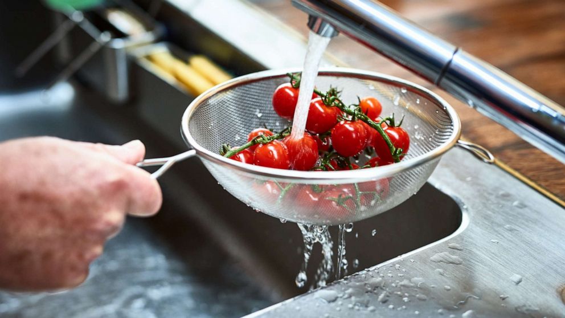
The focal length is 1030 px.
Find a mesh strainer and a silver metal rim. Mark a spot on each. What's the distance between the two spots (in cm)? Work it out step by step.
Mesh strainer: pixel (317, 187), depth ≈ 70.5 cm
Silver metal rim: pixel (322, 174), depth ≈ 67.9 cm
Offset across the image ≈ 1.0 cm
Depth offset = 70.5 - 67.9 = 2.6 cm
Distance = √(offset across the image² + depth offset²) = √(1.0² + 2.6²) = 2.8 cm
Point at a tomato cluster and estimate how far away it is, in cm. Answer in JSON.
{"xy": [326, 150], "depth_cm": 79.0}
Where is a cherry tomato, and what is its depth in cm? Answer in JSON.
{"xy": [286, 100], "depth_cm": 79.7}
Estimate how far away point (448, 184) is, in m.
0.866
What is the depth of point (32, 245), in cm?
61.7
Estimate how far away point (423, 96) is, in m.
0.811
